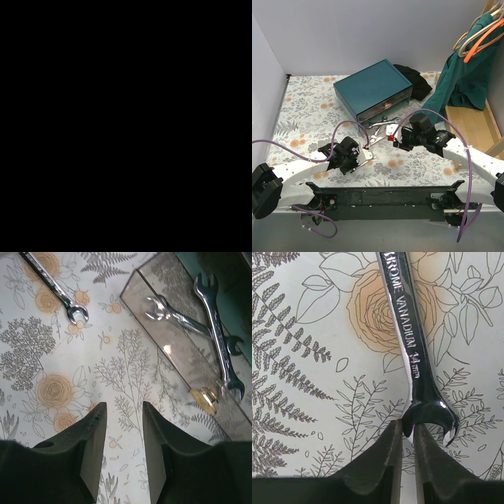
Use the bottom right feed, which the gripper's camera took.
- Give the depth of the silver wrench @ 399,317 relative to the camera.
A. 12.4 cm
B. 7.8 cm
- A.
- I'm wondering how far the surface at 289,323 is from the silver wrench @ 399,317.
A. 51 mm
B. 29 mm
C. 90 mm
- A.
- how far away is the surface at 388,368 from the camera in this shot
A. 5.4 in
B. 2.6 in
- A.
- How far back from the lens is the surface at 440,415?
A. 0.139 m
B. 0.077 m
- A.
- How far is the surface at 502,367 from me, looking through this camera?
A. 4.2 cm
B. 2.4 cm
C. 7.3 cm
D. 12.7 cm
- D.
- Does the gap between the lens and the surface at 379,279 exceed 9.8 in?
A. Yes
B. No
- B.
